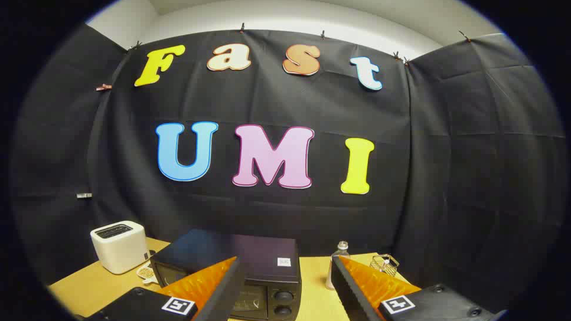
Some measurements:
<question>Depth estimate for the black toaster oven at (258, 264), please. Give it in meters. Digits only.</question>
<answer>0.335</answer>
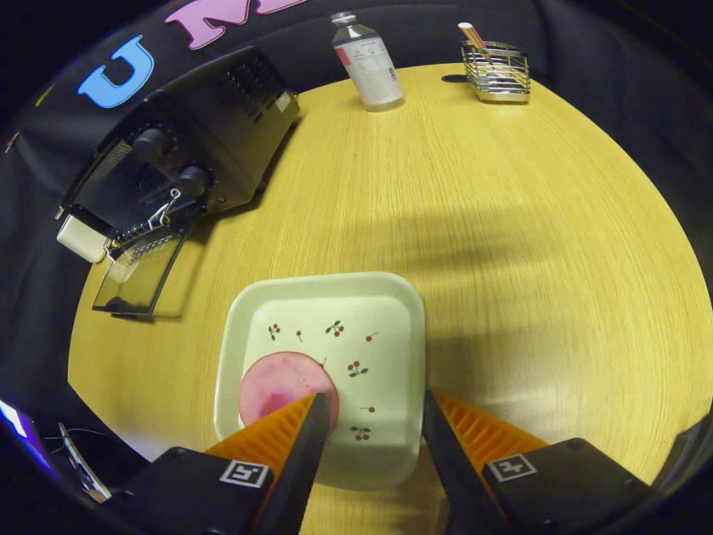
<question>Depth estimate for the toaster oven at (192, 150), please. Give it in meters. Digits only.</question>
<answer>0.210</answer>
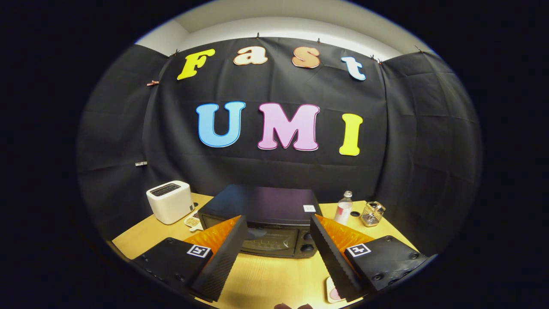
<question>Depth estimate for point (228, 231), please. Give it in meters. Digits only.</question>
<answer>0.102</answer>
